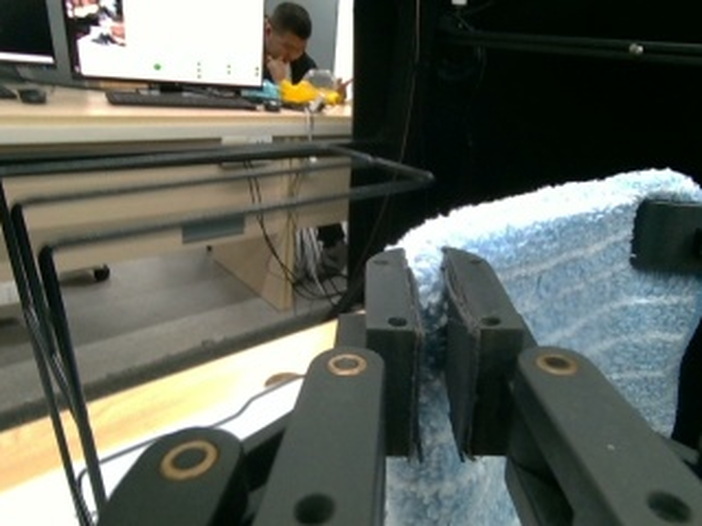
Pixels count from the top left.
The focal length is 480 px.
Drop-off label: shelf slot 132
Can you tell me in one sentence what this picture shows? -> A dark robot gripper is at a fluffy light blue cloth near a black wire rack, with a person sitting behind a desk with monitors in the background.
how far away is the point at (110, 42) from the camera in this shot -> Roughly 147 centimeters.
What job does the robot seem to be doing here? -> Handling a towel
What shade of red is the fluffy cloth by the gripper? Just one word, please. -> Blue
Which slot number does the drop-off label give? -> The label gives slot 132.
